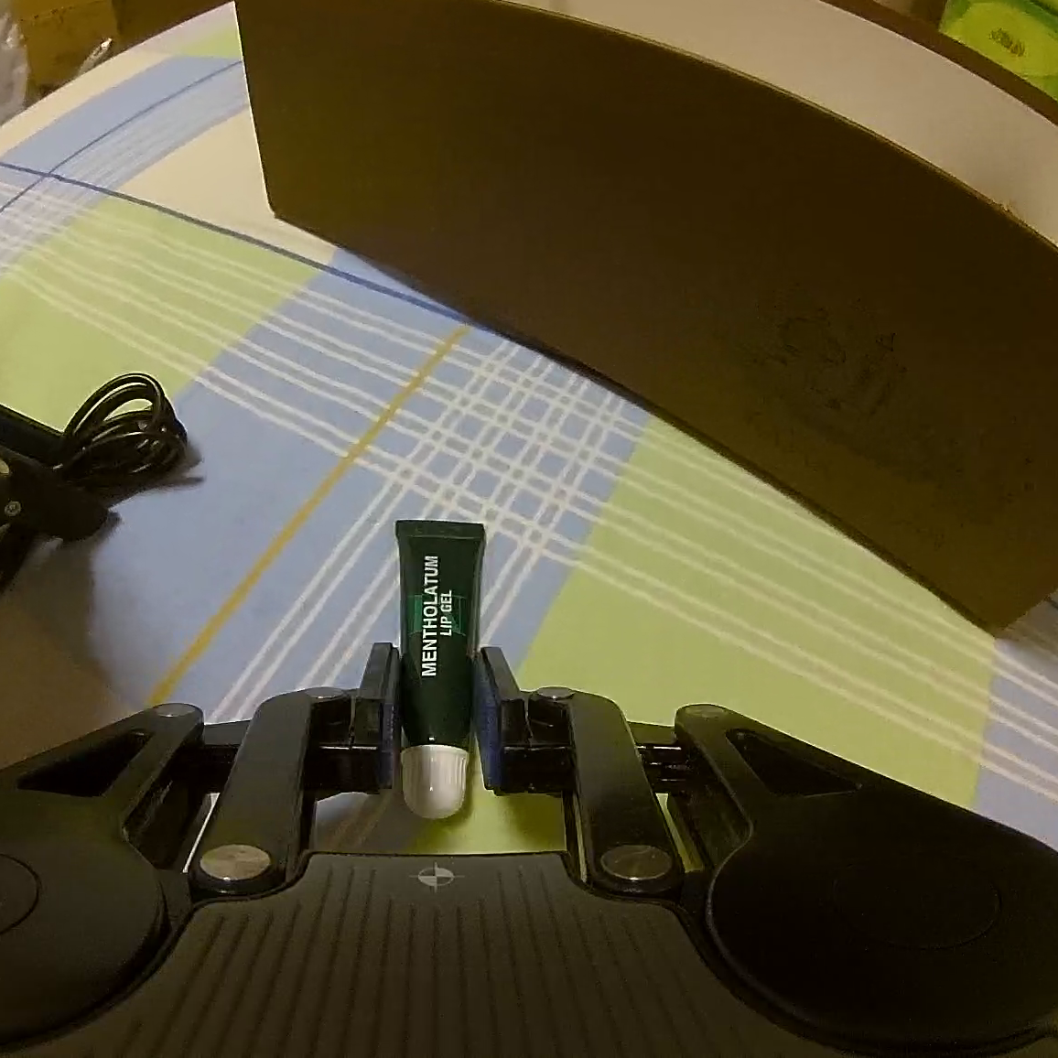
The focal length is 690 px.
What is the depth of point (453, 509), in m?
0.202
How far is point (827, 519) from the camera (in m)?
0.198
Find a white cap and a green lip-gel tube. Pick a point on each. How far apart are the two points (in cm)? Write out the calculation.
White cap: at (434, 771), depth ≈ 12.5 cm
Green lip-gel tube: at (438, 552), depth ≈ 14.1 cm
Offset across the image ≈ 4.2 cm
Depth offset = 14.1 − 12.5 = 1.6 cm
Distance = √(offset across the image² + depth offset²) = √(4.2² + 1.6²) = 4.5 cm
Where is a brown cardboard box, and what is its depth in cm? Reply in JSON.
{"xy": [698, 171], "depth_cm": 14.8}
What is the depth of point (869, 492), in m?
0.179
